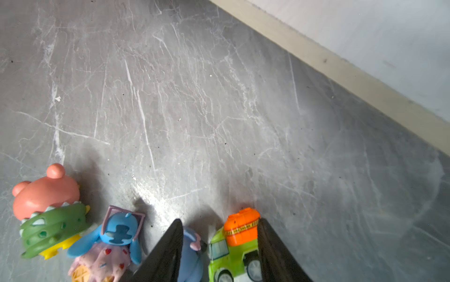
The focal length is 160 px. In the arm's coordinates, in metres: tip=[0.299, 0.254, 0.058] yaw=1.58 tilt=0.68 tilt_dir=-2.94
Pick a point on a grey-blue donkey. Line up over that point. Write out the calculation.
Grey-blue donkey: pixel (191, 254)
Where the gripper would land: (226, 208)
Gap right in the image ≈ -0.021 m
Gap up in the image ≈ -0.023 m
Image right, in the arm's axes = (cos(yaw), sin(yaw)) = (cos(1.58), sin(1.58)) = (-0.009, 1.000)
Image up, in the arm's axes = (-sin(yaw), cos(yaw)) = (-1.000, -0.009)
Move = gap right · image right + gap up · image up = -0.021 · (-0.009, 1.000) + (-0.023) · (-1.000, -0.009) = (0.023, -0.021) m
Target = tip + move = (0.299, 0.254) + (0.023, -0.021) = (0.322, 0.233) m
Distance to move = √(0.023² + (-0.021)²) = 0.031 m
Lined up to begin with (within 0.02 m)? 0.031 ≥ 0.02, so no
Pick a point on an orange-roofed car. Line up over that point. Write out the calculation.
Orange-roofed car: pixel (240, 234)
Where the gripper would land: (226, 208)
Gap right in the image ≈ 0.013 m
Gap up in the image ≈ -0.010 m
Image right, in the arm's axes = (cos(yaw), sin(yaw)) = (cos(1.58), sin(1.58)) = (-0.009, 1.000)
Image up, in the arm's axes = (-sin(yaw), cos(yaw)) = (-1.000, -0.009)
Move = gap right · image right + gap up · image up = 0.013 · (-0.009, 1.000) + (-0.010) · (-1.000, -0.009) = (0.010, 0.013) m
Target = tip + move = (0.299, 0.254) + (0.010, 0.013) = (0.309, 0.267) m
Distance to move = √(0.010² + 0.013²) = 0.016 m
Lined up to begin with (within 0.02 m)? 0.016 < 0.02, so yes
